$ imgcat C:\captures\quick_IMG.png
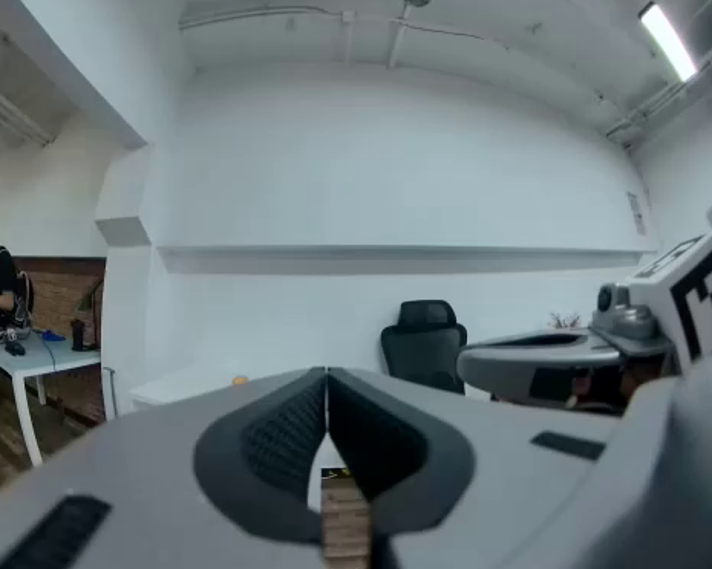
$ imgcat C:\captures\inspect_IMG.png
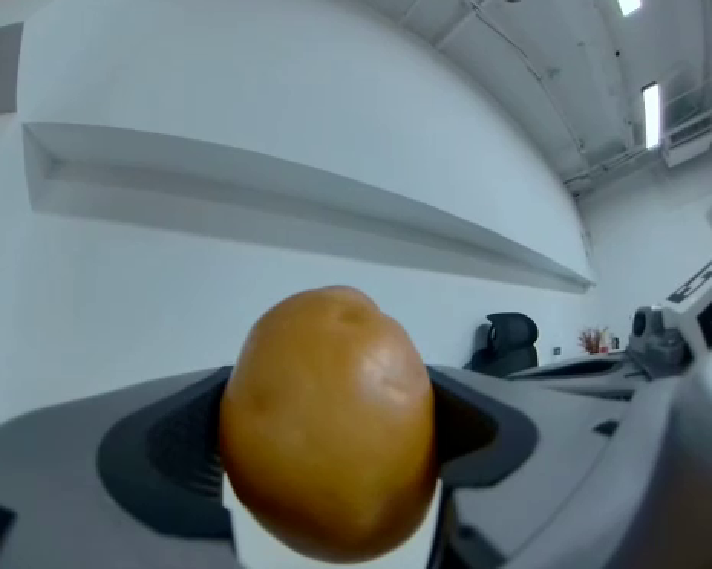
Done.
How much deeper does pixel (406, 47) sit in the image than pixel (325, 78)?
0.39 m.

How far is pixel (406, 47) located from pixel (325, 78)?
0.92 m.

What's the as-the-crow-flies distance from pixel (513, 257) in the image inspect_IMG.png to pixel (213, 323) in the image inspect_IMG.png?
1.49 m.

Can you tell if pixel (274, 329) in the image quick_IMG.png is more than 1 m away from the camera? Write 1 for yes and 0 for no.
1

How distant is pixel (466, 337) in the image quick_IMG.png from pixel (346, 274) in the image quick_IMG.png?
0.83 m.

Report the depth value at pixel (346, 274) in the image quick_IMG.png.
1.42 m.

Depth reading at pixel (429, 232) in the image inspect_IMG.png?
0.87 m.

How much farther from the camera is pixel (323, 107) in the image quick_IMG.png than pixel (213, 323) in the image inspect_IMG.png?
0.88 m.

